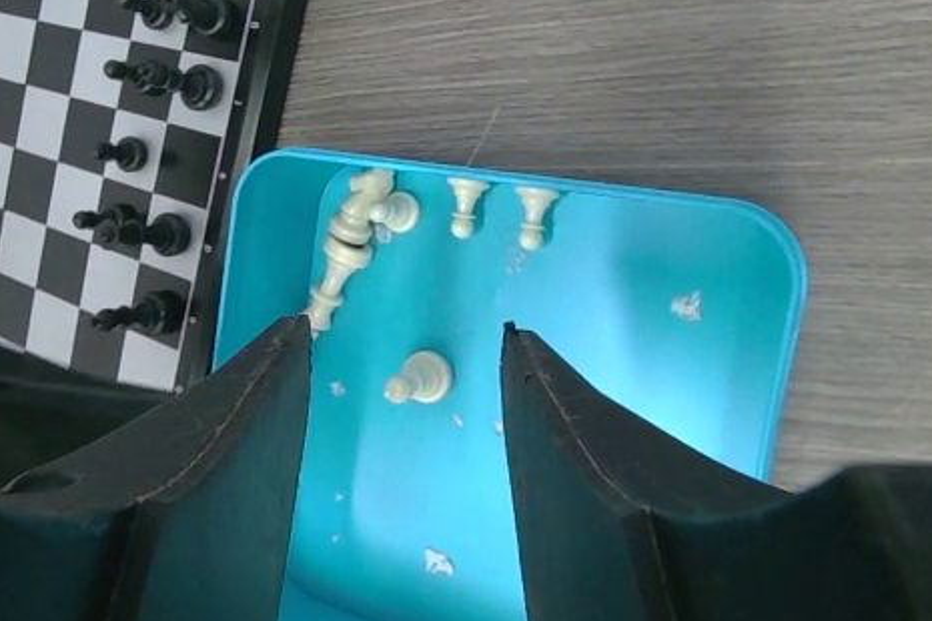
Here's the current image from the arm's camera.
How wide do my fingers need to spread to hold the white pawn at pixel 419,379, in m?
0.023 metres
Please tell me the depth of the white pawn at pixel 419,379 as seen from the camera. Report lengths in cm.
29.7 centimetres
